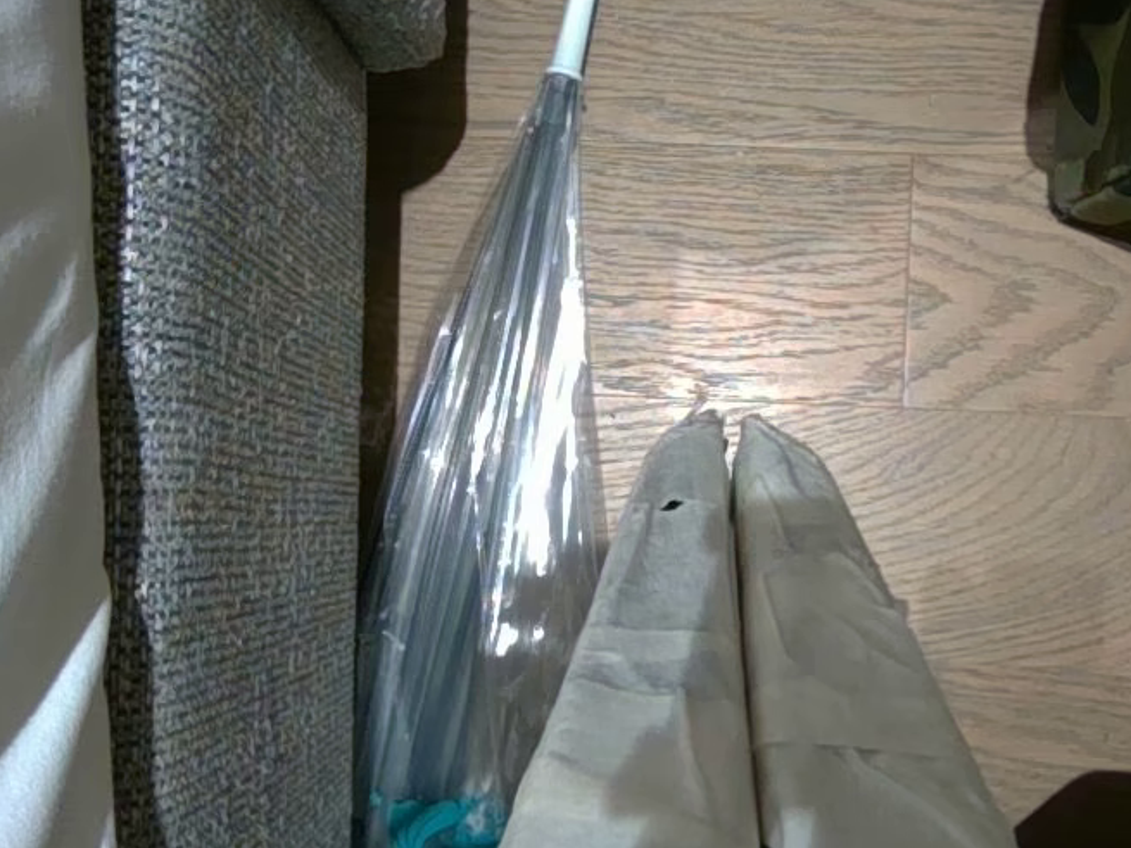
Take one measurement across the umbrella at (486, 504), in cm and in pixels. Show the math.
Physical span ≈ 10.2 cm
Edge pixels: (388, 485), (593, 526)
Apparent span = sqrt((593 - 388)^2 + (526 - 485)^2) = 209 px
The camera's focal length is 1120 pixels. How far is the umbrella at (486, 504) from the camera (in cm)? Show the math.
Depth = focal length * physical span / apparent span = 1120 * 10.2 / 209 = 54.7 cm
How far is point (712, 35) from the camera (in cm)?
58.4
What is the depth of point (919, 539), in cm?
58.3
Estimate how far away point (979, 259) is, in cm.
58.1
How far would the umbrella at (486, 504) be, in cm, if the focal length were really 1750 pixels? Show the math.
Depth = focal length * physical span / apparent span = 1750 * 10.2 / 209 = 85.4 cm
